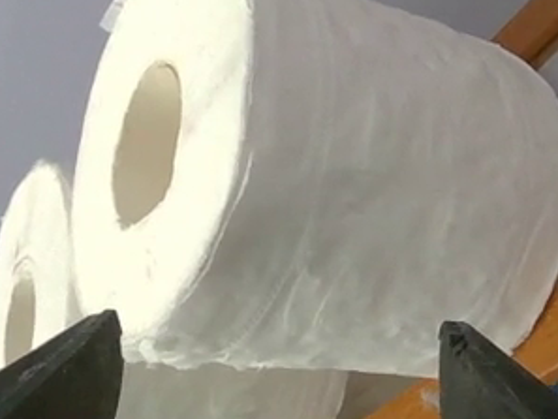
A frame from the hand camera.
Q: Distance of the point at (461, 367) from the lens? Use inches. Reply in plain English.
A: It's roughly 4.7in from the lens.
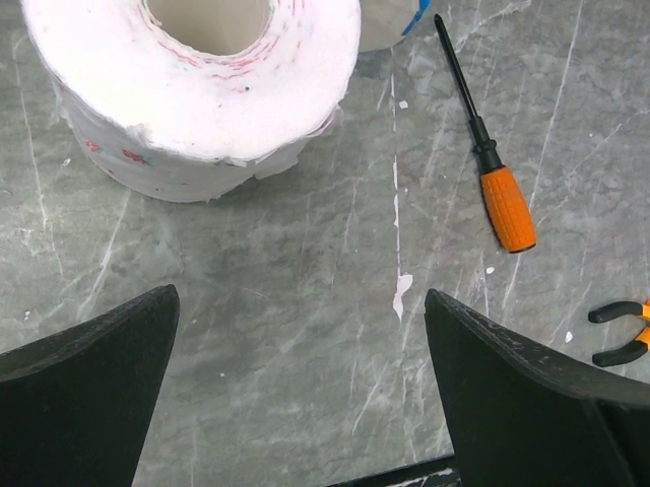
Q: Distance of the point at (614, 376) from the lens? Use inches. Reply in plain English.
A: It's roughly 3.2in from the lens.
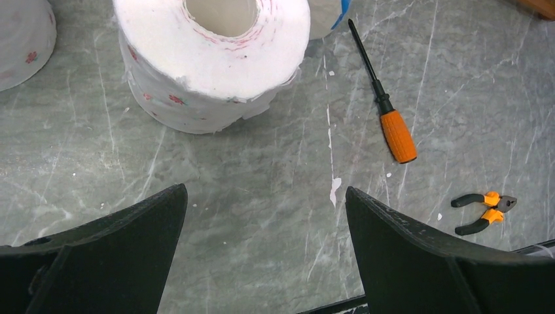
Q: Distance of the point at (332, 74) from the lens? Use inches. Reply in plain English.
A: It's roughly 12.8in from the lens.
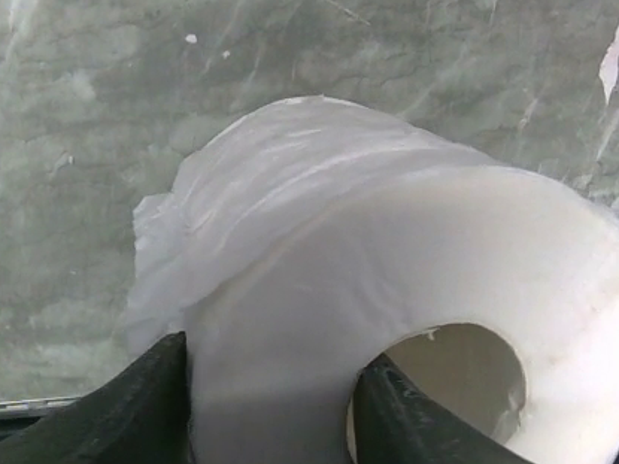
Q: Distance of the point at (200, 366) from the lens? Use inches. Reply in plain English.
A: It's roughly 4.5in from the lens.
